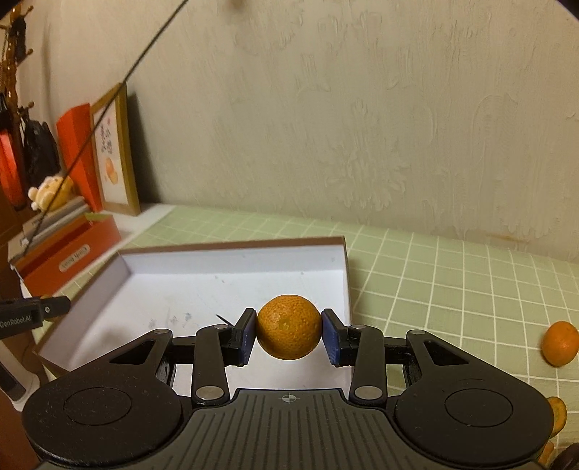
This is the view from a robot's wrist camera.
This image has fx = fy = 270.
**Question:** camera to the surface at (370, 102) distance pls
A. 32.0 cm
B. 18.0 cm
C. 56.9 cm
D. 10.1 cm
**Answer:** A.

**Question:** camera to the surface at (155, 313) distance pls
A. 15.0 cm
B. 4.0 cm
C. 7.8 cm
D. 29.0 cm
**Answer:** D.

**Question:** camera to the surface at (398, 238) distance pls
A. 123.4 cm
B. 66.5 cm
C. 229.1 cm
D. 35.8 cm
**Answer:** D.

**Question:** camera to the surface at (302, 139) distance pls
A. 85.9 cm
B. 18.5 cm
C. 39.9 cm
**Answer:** C.

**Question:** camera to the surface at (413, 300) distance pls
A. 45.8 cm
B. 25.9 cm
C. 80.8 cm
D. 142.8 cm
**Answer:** B.

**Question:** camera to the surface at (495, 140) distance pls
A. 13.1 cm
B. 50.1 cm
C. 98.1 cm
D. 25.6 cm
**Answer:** D.

